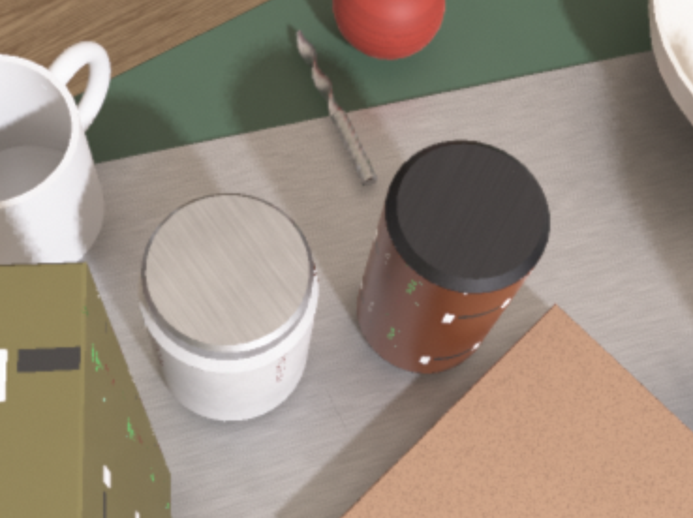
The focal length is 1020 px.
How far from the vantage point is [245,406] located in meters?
0.450

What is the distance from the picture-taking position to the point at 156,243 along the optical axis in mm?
393

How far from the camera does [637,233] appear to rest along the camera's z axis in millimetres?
535

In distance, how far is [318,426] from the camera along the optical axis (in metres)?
0.482

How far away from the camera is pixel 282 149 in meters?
0.535

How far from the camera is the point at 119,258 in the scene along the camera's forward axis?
505 mm

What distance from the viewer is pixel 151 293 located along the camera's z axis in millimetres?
385

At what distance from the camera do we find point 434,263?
1.264ft
